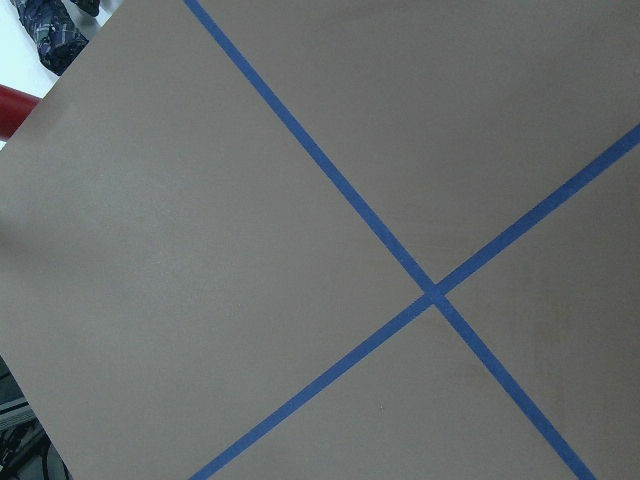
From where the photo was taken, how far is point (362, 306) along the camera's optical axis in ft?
1.244

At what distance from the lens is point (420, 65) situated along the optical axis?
367 mm

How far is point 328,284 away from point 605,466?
0.238m

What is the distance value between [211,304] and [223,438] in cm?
12.0

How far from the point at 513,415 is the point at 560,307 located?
8.7 cm

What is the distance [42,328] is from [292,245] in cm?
29.2

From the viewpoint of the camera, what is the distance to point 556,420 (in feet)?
1.099

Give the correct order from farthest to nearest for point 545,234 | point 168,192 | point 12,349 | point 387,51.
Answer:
point 12,349, point 168,192, point 387,51, point 545,234

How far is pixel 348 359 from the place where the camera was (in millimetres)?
383

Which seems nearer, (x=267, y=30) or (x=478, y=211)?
(x=478, y=211)

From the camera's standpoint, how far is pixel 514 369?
1.128 ft

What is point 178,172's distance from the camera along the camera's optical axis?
434 mm

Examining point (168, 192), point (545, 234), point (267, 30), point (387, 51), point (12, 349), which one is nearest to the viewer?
point (545, 234)

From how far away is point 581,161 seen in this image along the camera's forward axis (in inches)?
13.04

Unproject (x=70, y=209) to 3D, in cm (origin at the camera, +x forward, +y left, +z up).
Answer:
(47.4, 25.5, 3.4)

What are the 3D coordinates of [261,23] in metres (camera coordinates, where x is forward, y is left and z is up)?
(0.410, 0.052, 0.193)

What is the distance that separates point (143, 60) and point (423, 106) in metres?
0.273

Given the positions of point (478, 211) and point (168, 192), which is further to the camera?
point (168, 192)

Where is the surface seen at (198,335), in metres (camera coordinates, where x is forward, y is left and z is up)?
(0.426, 0.112, -0.085)

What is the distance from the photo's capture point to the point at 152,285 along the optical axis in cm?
44.2

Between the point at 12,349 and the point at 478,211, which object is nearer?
the point at 478,211

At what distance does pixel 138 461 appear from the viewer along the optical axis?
445 millimetres
